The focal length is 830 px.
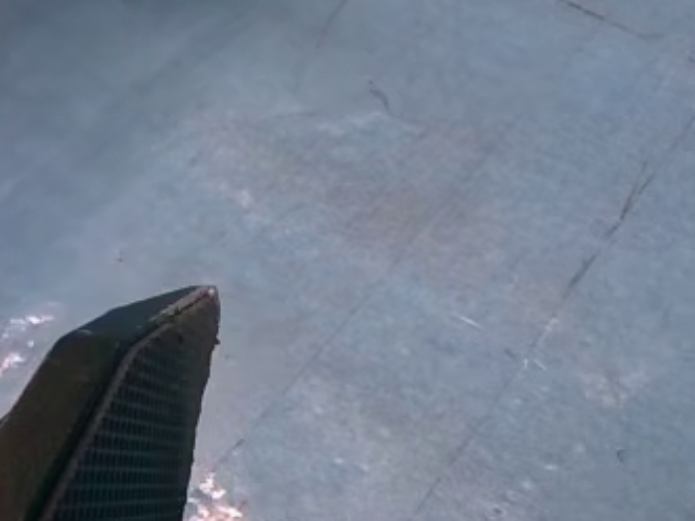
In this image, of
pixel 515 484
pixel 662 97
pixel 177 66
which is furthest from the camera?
pixel 177 66

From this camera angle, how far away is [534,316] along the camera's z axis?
15.8cm

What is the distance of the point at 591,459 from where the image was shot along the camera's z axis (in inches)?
5.50

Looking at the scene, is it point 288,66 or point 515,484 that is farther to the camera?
point 288,66

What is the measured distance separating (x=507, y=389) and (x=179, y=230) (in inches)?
3.24

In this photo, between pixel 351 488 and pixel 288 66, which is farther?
pixel 288 66

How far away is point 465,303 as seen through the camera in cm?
16.3

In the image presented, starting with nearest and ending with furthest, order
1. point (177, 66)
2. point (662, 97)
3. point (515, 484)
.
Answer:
point (515, 484)
point (662, 97)
point (177, 66)

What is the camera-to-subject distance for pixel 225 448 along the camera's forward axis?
0.515ft

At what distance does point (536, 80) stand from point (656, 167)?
0.128 ft

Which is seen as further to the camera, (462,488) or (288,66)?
(288,66)

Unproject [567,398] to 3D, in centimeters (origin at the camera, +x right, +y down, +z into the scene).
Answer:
(3.9, 2.4, 14.7)

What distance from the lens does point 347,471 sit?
0.150 meters

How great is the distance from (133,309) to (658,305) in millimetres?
101

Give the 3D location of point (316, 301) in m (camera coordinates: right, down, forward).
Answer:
(-0.006, 0.008, 0.172)

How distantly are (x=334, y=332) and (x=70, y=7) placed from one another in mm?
148

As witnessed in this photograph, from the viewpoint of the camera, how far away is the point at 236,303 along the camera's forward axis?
0.575 ft

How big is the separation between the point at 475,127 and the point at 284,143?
46 millimetres

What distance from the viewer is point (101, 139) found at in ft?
0.696

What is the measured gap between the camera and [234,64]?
22.2 centimetres

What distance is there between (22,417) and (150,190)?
130 millimetres

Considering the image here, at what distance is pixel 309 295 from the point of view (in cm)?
17.3

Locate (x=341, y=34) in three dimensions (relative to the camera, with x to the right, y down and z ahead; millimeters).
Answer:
(-1, -60, 220)
